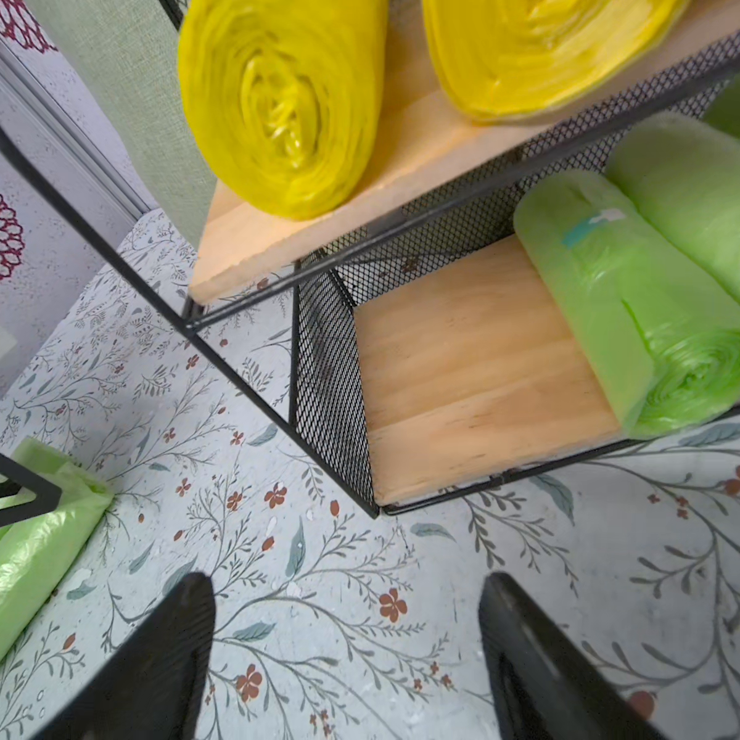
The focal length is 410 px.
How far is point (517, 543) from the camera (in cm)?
20.1
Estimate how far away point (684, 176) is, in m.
0.198
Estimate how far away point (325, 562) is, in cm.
24.1
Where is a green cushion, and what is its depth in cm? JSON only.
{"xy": [113, 37], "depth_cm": 28.8}
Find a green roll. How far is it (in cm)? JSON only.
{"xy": [673, 345], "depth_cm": 15.2}
